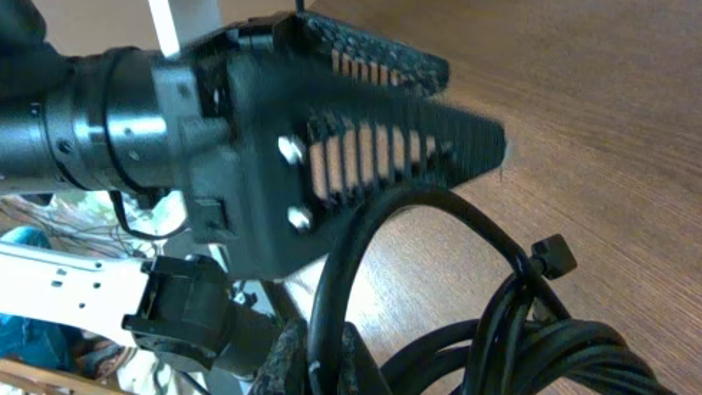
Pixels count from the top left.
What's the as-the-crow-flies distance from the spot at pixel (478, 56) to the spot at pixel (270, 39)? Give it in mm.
That's roughly 419 mm.

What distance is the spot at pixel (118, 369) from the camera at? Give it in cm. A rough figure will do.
The spot at pixel (118, 369) sits about 199 cm away.

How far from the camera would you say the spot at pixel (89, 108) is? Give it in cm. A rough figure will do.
16 cm from the camera.

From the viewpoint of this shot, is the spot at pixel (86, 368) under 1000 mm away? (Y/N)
N

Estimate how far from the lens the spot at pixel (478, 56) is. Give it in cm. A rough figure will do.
It's roughly 54 cm from the lens.

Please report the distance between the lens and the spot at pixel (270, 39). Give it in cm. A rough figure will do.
That's 17 cm.

